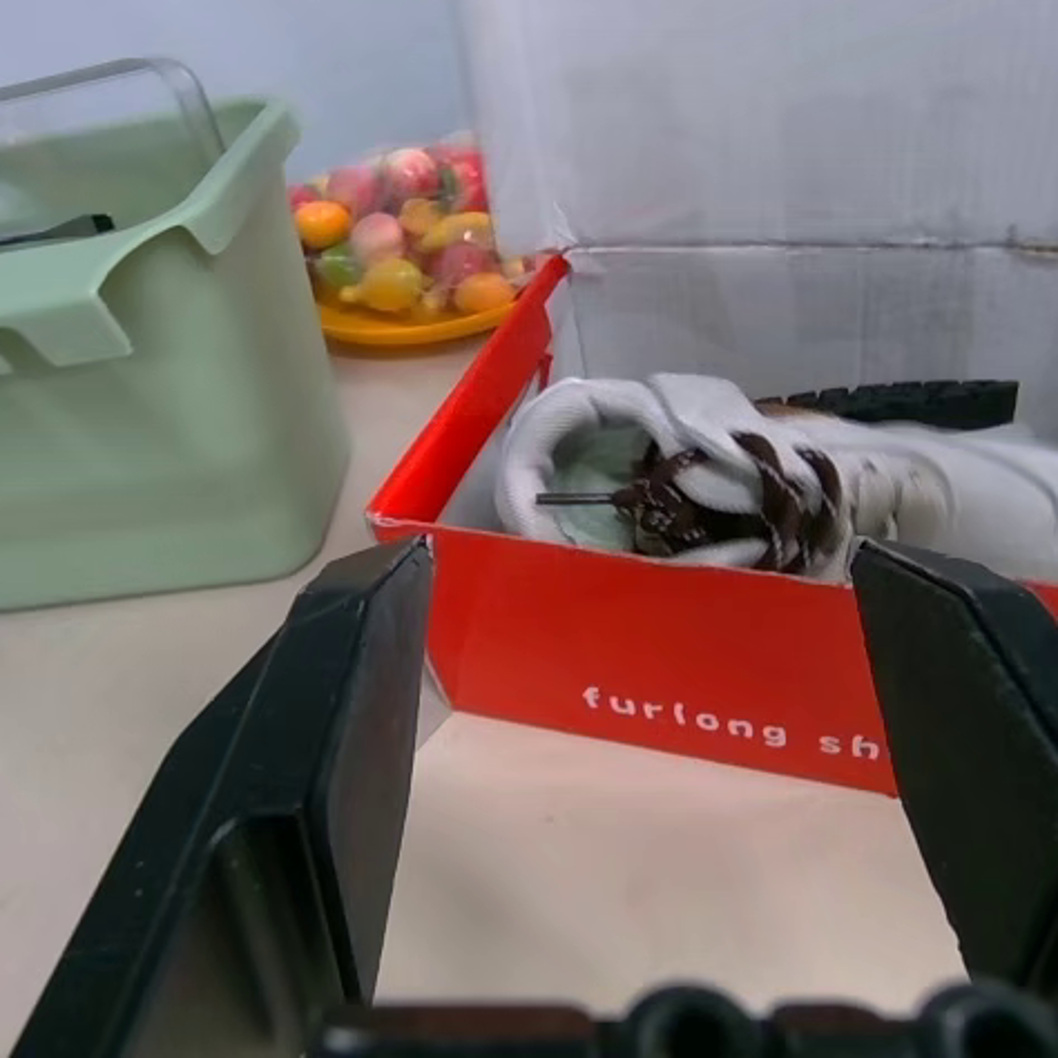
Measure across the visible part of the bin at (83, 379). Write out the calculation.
Physical size ≈ 19.3 cm
Edge pixels: (47, 78), (110, 598)
Size in pixels = √((110 − 47)² + (598 − 78)²) = 524 px
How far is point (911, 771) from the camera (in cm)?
8.6
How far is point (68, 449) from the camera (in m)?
0.28
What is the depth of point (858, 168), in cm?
27.1
